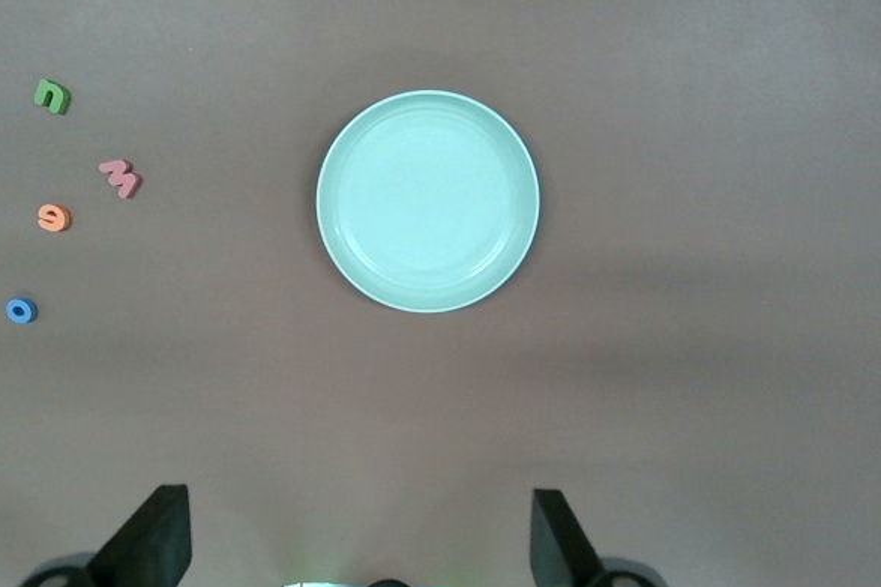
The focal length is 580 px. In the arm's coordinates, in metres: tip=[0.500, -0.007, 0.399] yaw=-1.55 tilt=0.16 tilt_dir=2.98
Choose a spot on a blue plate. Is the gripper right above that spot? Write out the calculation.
Blue plate: pixel (428, 198)
Going straight down, the gripper lands at: (400, 241)
Gap right in the picture ≈ 0.027 m
Gap up in the picture ≈ 0.040 m
Picture right, in the arm's axes = (cos(yaw), sin(yaw)) = (cos(-1.55), sin(-1.55)) = (0.021, -1.000)
Picture up, in the arm's axes = (-sin(yaw), cos(yaw)) = (1.000, 0.021)
Move = gap right * picture right + gap up * picture up = 0.027 * (0.021, -1.000) + 0.040 * (1.000, 0.021) = (0.041, -0.026) m
Goal = tip + move = (0.500, -0.007) + (0.041, -0.026) = (0.541, -0.033) m
Length of the move = sqrt(0.041^2 + (-0.026)^2) = 0.049 m
Lined up (within 0.02 m)? 0.049 >= 0.02, so no
